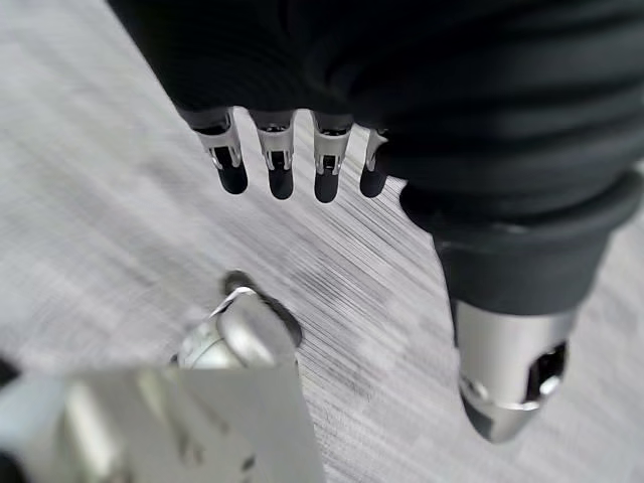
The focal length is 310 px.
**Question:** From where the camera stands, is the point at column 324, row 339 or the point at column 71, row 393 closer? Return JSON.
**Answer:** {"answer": "point at column 71, row 393"}

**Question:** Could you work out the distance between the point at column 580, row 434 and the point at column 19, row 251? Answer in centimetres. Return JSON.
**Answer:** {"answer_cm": 113.4}

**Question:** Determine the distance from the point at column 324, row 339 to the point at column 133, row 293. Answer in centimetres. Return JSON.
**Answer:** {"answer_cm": 34.3}

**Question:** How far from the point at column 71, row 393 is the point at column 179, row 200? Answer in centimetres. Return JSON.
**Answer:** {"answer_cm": 47.3}

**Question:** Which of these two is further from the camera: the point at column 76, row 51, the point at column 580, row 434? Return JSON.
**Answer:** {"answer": "point at column 580, row 434"}

